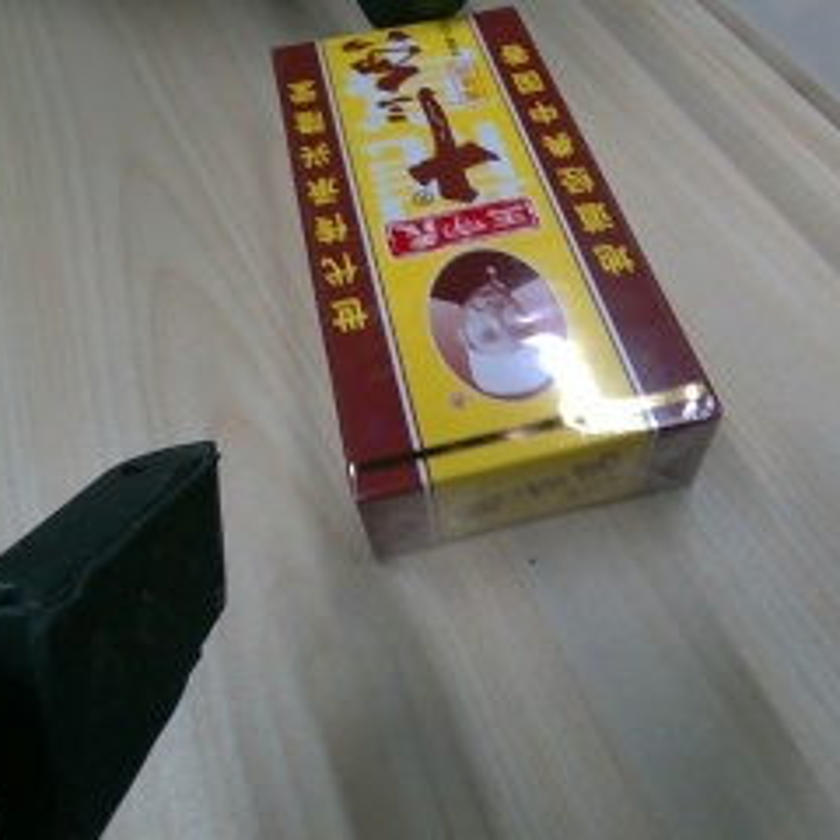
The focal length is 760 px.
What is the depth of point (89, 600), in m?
0.06
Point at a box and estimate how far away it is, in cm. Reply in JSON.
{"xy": [526, 404], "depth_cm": 11.7}
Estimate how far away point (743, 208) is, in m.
0.17
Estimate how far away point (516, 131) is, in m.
0.15
